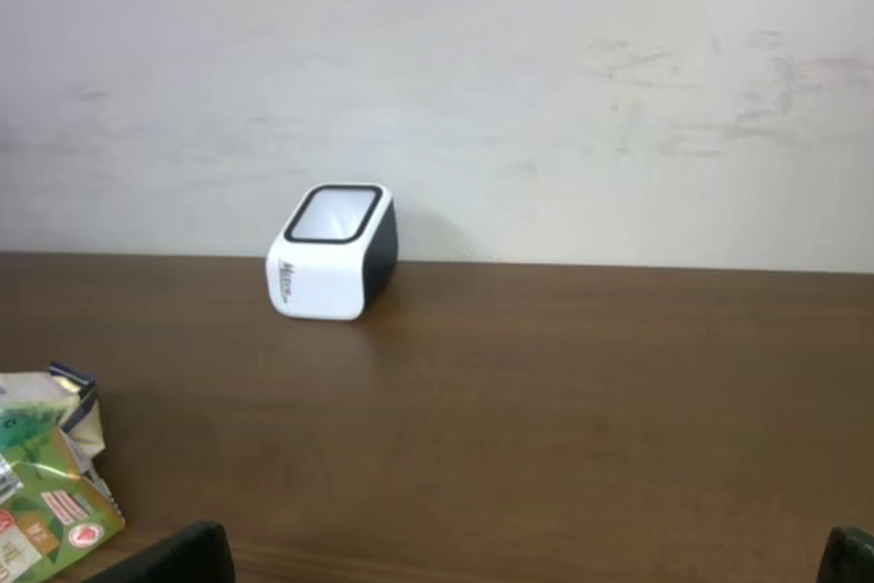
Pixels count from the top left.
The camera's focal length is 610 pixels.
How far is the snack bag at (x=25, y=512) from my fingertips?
Around 316 millimeters to the snack bag at (x=25, y=512).
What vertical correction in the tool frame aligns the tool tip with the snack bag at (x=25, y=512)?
It's 130 millimeters down.
